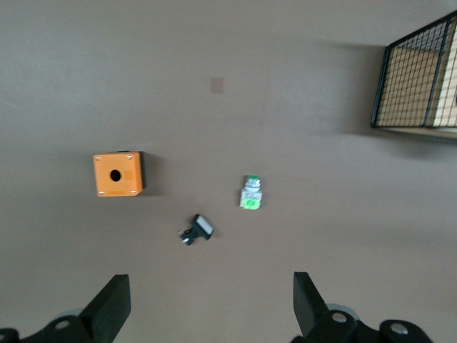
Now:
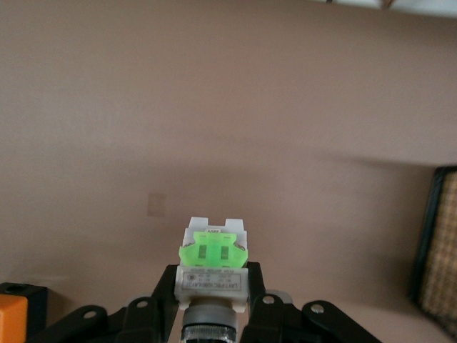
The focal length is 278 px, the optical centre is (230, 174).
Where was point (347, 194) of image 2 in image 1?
[336, 66]
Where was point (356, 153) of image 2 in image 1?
[341, 41]
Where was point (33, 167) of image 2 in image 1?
[122, 65]
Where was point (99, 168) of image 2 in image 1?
[174, 62]
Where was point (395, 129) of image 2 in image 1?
[363, 24]
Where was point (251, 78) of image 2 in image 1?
out of view
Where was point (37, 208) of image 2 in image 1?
[128, 96]
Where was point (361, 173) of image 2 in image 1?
[344, 53]
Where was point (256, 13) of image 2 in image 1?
out of view
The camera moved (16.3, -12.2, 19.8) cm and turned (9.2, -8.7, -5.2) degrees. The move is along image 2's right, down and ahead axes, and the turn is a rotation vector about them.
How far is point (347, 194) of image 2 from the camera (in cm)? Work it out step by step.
In image 1: (336, 66)
Lens distortion: small
Corrected for the turn = (336, 66) rotated by (-9.2, 8.7, 5.2) degrees = (389, 121)
Disparity in y = 121 − 194 = -73 px
Pixels from centre = 121 − 174 = -53 px
Depth = (focal length × move down − pixels from centre × move ahead) ÷ disparity = (278 × (-12.2) − (-53) × 19.8) ÷ (-73) = (-3391.6 − (-1049.4)) ÷ (-73) = -2342.2 ÷ (-73) = 32.1 cm
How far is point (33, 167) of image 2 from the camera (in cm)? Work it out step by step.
In image 1: (122, 65)
Lens distortion: small
Corrected for the turn = (122, 65) rotated by (-9.2, 8.7, 5.2) degrees = (179, 111)
Disparity in x = 179 − 33 = 146 px
Pixels from centre = 179 − 230 = -51 px
Depth = (focal length × move right − pixels from centre × move ahead) ÷ disparity = (278 × 16.3 − (-51) × 19.8) ÷ 146 = (4531.4 − (-1009.8)) ÷ 146 = 5541.2 ÷ 146 = 38.0 cm
